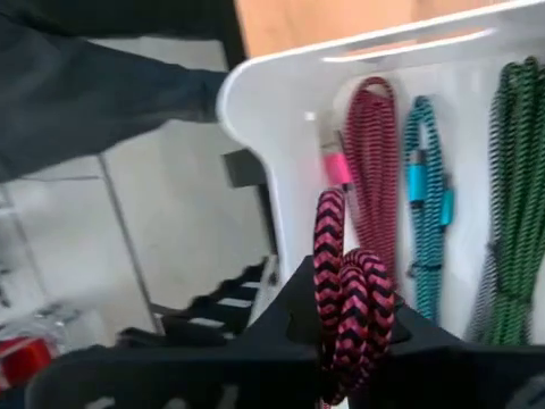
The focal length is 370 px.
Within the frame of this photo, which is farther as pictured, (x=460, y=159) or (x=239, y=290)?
(x=239, y=290)

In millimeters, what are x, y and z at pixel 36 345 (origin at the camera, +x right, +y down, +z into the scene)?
(-1542, 930, 2480)

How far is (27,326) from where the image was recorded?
2.662 meters

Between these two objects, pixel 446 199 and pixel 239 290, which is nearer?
pixel 446 199

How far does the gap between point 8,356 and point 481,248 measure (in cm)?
289.3

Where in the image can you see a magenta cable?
(370,148)

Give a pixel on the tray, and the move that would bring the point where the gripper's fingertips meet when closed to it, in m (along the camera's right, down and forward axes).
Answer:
(273,125), offset (-0.017, -0.056, 0.063)

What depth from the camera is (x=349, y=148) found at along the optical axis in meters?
0.194

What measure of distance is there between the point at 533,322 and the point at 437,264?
0.181ft

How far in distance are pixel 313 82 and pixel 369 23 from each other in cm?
4.3

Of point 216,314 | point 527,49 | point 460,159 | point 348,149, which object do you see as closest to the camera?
point 527,49

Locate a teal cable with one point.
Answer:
[422, 194]

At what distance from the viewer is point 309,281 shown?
0.085 m

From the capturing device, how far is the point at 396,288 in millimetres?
203

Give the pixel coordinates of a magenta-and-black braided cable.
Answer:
(348, 292)

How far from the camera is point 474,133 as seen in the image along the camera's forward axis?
16.4 centimetres

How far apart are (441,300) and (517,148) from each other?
92 millimetres

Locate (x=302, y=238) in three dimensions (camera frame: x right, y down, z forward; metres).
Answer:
(0.016, 0.018, 0.195)

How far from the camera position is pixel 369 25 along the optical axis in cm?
18.1

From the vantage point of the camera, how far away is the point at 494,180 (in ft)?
0.520

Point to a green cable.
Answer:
(534,170)

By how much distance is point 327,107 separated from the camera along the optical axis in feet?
0.661
